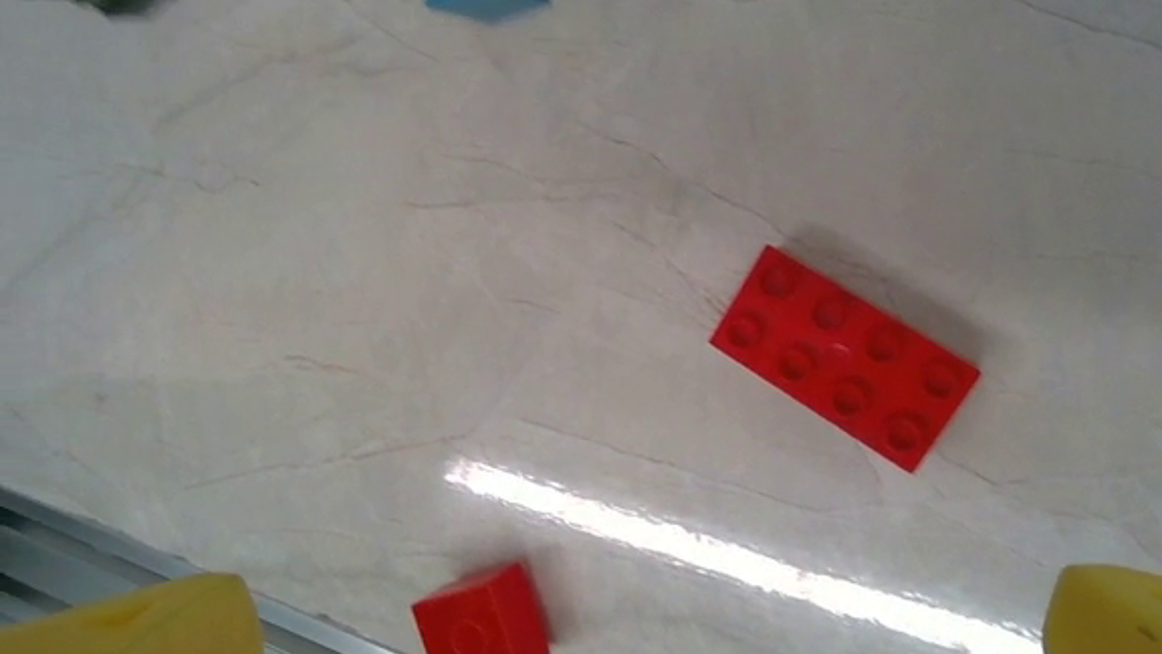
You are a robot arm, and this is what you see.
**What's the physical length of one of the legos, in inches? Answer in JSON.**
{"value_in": 2.5}

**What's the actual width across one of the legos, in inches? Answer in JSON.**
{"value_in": 1.3}

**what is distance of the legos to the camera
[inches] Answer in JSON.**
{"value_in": 8.1}

